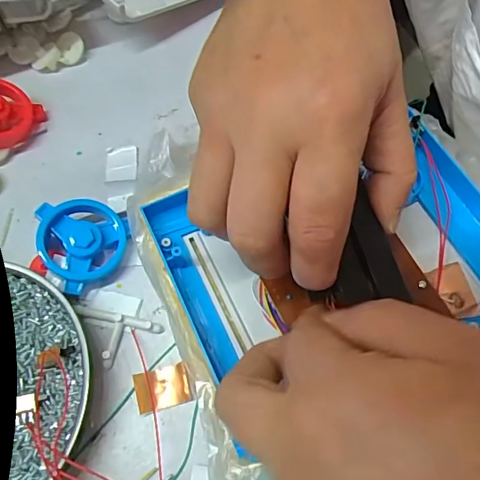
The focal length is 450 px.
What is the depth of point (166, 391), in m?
0.234
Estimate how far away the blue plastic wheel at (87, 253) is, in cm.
25.9
